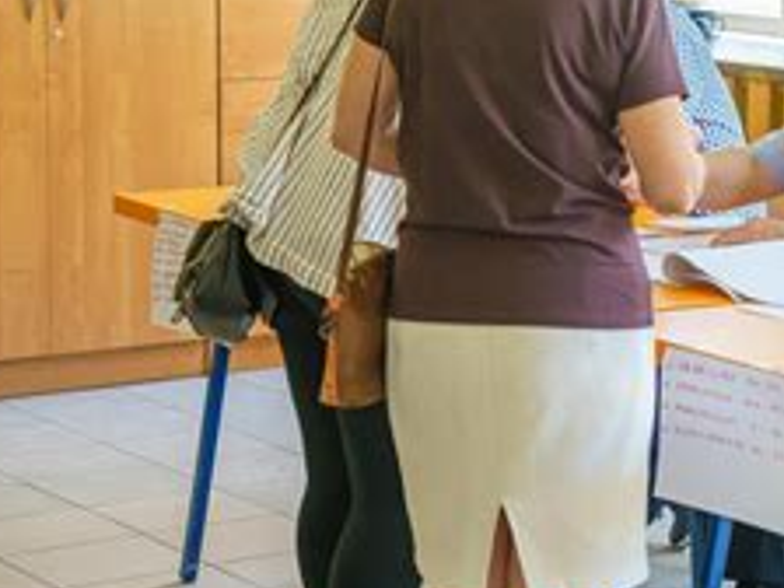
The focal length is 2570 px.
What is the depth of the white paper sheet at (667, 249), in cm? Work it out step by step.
Edge pixels: (638, 240), (709, 240)
Physical size ≈ 10.5 cm
Size in the image = 709 - 638 = 71 px
Depth = focal length × physical size / size in the image = 2570 × 10.5 / 71 = 380.1 cm
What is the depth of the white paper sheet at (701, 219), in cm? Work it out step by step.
Edge pixels: (647, 224), (753, 215)
Physical size ≈ 16.8 cm
Size in the image = √((753 - 647)² + (224 - 215)²) = 106 px
Depth = focal length × physical size / size in the image = 2570 × 16.8 / 106 = 407.3 cm
